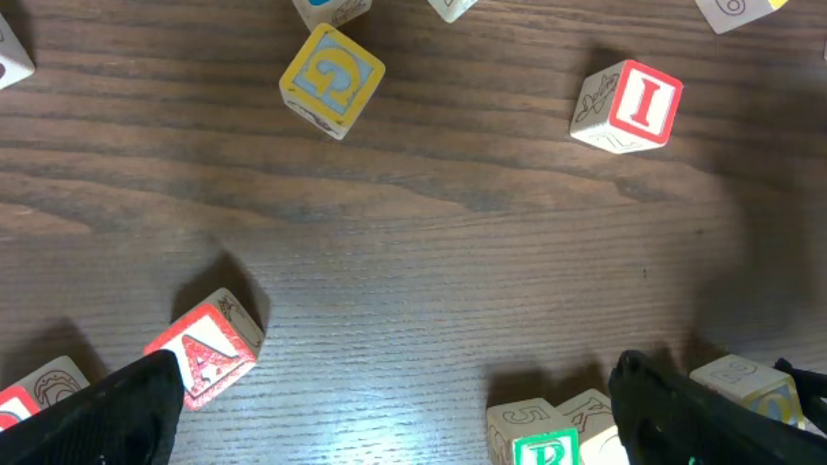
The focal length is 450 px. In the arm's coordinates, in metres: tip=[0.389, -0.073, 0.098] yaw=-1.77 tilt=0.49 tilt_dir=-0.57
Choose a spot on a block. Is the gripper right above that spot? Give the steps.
Block: pixel (332, 75)
Going straight down, the gripper lands at: (345, 294)
Offset right in the picture ≈ -0.008 m
Offset up in the picture ≈ 0.087 m
Picture right, in the arm's axes = (cos(yaw), sin(yaw)) = (cos(-1.77), sin(-1.77)) = (-0.198, -0.980)
Picture up, in the arm's axes = (-sin(yaw), cos(yaw)) = (0.980, -0.198)
Move = offset right × picture right + offset up × picture up = -0.008 × (-0.198, -0.980) + 0.087 × (0.980, -0.198) = (0.087, -0.009) m
New position = tip + move = (0.389, -0.073) + (0.087, -0.009) = (0.476, -0.082) m
Length of the move = √(0.087² + (-0.009)²) = 0.087 m
Lined up (within 0.02 m)? 0.087 ≥ 0.02, so no
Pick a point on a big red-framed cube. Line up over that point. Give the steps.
Big red-framed cube: pixel (11, 405)
Going straight down, the gripper lands at: (345, 294)
Offset right in the picture ≈ -0.117 m
Offset up in the picture ≈ -0.031 m
Picture right, in the arm's axes = (cos(yaw), sin(yaw)) = (cos(-1.77), sin(-1.77)) = (-0.198, -0.980)
Picture up, in the arm's axes = (-sin(yaw), cos(yaw)) = (0.980, -0.198)
Move = offset right × picture right + offset up × picture up = -0.117 × (-0.198, -0.980) + (-0.031) × (0.980, -0.198) = (-0.007, 0.121) m
New position = tip + move = (0.389, -0.073) + (-0.007, 0.121) = (0.382, 0.048) m
Length of the move = √((-0.007)² + 0.121²) = 0.121 m
Lined up already (within 0.02 m)? 0.121 ≥ 0.02, so no
